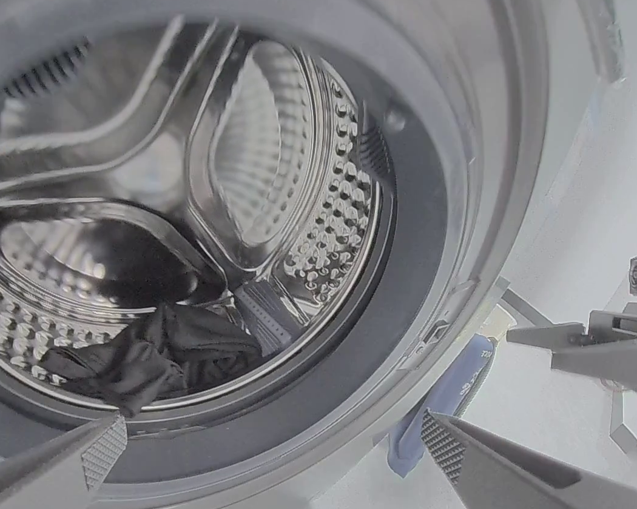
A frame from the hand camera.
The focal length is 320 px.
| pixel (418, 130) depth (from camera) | 0.141 m |
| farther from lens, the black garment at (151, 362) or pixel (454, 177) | The black garment at (151, 362) |
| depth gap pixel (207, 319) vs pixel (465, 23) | 0.248 m |
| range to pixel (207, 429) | 0.242 m |
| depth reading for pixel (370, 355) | 0.256 m |
